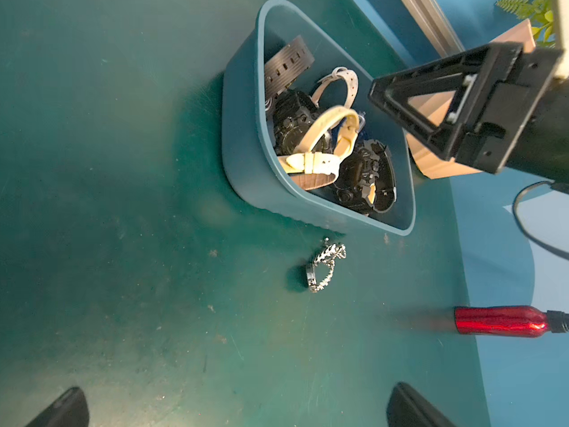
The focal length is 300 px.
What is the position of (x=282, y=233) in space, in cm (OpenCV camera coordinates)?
(-0.4, 1.8, 28.7)

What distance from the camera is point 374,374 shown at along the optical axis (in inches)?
14.13

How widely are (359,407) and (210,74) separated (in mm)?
342

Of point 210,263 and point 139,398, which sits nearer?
point 139,398

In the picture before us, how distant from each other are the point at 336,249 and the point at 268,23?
21.6cm

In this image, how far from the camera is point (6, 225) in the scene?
134 millimetres

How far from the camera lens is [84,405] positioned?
8.0cm

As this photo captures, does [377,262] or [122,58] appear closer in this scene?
[122,58]

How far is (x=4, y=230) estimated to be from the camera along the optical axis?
133mm

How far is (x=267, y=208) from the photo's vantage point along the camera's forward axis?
26.7 cm

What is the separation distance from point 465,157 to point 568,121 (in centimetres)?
4.7

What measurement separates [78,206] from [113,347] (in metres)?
0.080

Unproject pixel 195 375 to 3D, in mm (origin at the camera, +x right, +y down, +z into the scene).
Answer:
(-62, 103, 198)

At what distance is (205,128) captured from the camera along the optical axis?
24.1cm

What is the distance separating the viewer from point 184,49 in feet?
0.782

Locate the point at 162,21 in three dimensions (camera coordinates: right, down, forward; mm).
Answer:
(-99, -145, 227)

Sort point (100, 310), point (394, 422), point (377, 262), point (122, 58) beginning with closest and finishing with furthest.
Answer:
point (394, 422), point (100, 310), point (122, 58), point (377, 262)

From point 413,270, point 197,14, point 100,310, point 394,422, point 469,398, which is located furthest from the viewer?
point 469,398

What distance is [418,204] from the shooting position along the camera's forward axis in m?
0.555

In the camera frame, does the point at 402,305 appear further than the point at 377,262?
Yes

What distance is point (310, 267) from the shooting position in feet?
0.962

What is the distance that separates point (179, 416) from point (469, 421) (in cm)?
54.6

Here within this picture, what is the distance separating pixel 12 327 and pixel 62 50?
154 mm
